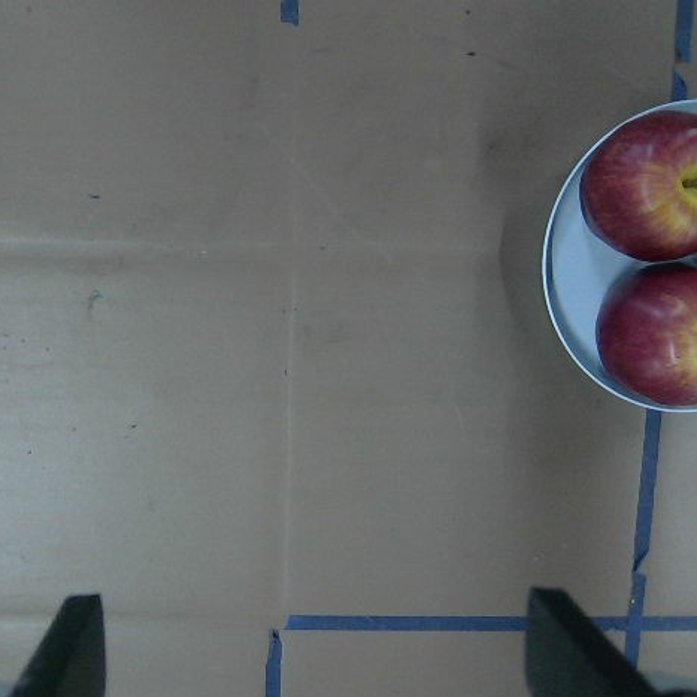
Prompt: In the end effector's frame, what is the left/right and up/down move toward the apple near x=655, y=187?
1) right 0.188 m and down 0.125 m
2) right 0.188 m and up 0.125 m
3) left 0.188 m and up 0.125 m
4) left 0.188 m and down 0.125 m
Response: 2

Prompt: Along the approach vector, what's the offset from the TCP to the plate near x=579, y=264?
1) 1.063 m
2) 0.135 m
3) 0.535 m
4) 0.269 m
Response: 4

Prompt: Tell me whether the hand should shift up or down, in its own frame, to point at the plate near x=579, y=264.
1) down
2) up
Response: 2

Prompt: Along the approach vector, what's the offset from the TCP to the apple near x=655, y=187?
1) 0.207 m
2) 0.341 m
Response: 1

